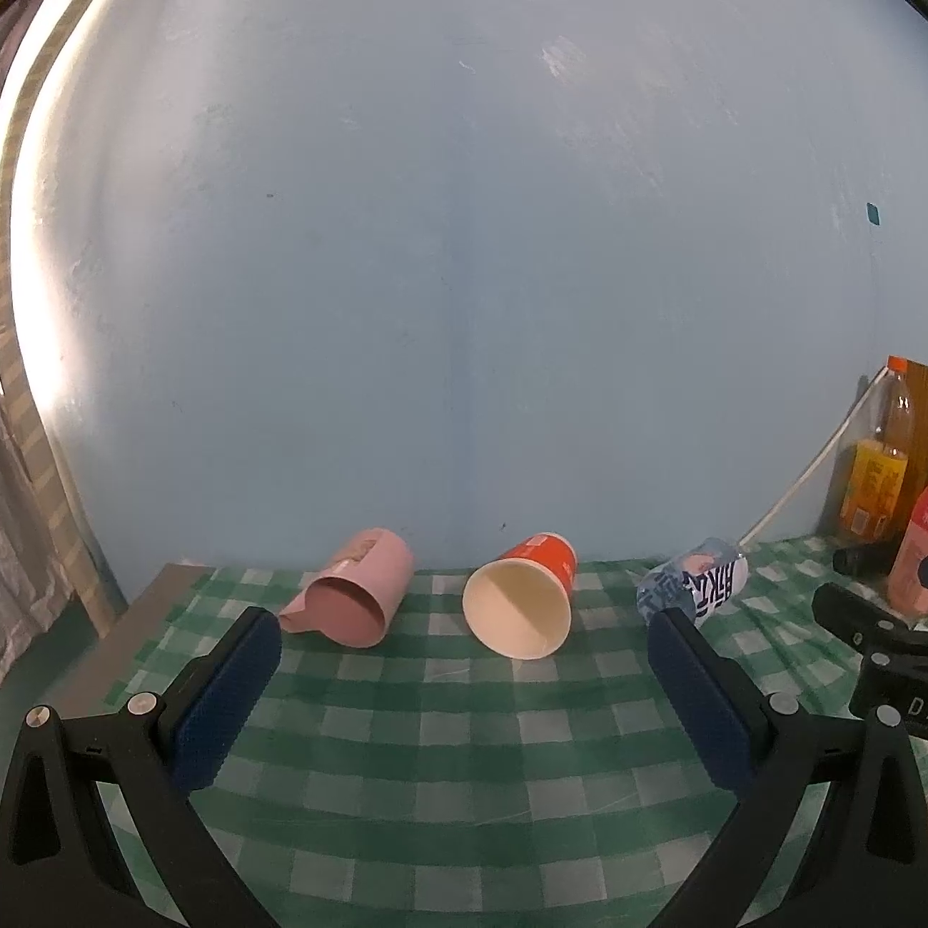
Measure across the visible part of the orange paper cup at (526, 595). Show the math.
True size: about 8.6 cm
Edge pixels: (463, 589), (570, 600)
Size in the image = sqrt((570 - 463)^2 + (600 - 589)^2) = 108 px
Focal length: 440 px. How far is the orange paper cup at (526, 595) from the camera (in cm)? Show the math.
Depth = focal length * true size / size in the image = 440 * 8.6 / 108 = 35.0 cm
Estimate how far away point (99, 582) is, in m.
0.402
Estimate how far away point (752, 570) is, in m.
0.420
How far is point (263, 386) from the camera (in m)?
0.389
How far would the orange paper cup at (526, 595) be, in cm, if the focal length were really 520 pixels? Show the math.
Depth = focal length * true size / size in the image = 520 * 8.6 / 108 = 41.4 cm
